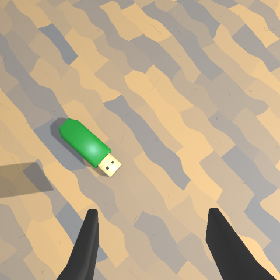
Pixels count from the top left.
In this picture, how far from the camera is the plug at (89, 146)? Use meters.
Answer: 0.165
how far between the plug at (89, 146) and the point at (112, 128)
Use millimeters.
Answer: 22
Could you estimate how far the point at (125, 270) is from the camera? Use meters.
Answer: 0.156
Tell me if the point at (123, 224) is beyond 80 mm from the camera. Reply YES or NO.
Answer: YES
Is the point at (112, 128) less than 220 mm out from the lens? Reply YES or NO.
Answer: YES
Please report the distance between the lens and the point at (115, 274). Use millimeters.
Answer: 155
